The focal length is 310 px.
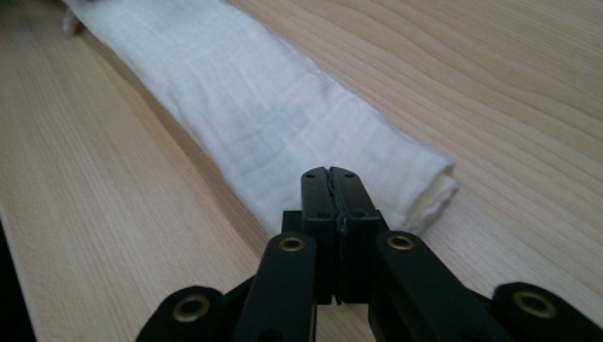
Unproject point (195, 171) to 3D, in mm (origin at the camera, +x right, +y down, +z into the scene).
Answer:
(-53, 0, 155)

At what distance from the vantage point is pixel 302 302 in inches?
2.07

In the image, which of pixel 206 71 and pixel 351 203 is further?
pixel 206 71

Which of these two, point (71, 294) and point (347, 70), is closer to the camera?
point (71, 294)

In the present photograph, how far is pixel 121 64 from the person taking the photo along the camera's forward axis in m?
0.202

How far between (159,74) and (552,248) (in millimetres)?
201

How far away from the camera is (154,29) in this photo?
19.4 cm

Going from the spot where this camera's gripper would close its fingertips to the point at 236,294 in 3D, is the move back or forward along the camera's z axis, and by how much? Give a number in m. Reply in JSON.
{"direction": "back", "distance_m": 0.050}

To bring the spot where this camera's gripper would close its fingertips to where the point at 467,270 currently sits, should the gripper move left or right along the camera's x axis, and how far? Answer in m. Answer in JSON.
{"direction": "right", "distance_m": 0.055}

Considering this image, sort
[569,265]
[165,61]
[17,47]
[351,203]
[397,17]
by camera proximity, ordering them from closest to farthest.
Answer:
1. [351,203]
2. [569,265]
3. [165,61]
4. [397,17]
5. [17,47]

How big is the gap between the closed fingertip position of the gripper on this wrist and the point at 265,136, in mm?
30

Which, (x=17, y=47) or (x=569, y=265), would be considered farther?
(x=17, y=47)

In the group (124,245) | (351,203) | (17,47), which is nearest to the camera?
(351,203)

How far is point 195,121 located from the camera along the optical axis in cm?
13.7

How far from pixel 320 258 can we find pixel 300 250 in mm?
11

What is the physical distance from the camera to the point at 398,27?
0.190 m

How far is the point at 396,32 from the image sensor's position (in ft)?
0.619

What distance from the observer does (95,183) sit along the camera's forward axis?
0.158 m

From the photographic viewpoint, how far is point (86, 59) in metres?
0.210

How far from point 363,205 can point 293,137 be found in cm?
4.7

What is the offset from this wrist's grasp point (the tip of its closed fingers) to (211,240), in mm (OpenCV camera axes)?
(-48, 24, 24)

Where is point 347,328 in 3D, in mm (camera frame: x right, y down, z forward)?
(17, 58, 114)

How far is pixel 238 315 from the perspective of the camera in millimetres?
61

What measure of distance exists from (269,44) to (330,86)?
46 millimetres

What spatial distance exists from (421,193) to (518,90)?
0.104 m

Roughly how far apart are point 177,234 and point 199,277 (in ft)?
0.077

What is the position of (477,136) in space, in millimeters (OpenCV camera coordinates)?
(84, -17, 147)
